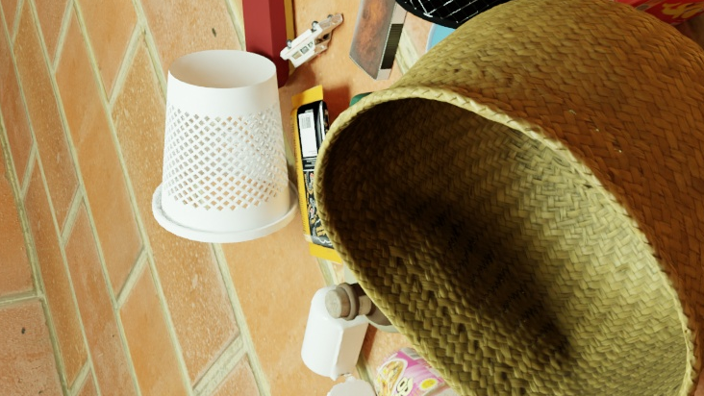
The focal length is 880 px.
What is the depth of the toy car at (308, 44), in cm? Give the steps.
Opposite edges: (284, 60), (342, 14)
Real size ≈ 9.4 cm
Size in pixels = √((342 - 284)² + (60 - 14)²) = 74 px
Distance = focal length · real size / size in pixels = 880 · 9.4 / 74 = 111.8 cm
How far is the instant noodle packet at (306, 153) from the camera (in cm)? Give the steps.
Opposite edges: (307, 89), (322, 259)
Real size ≈ 22.1 cm
Size in pixels = √((322 - 307)² + (259 - 89)²) = 171 px
Distance = focal length · real size / size in pixels = 880 · 22.1 / 171 = 113.7 cm
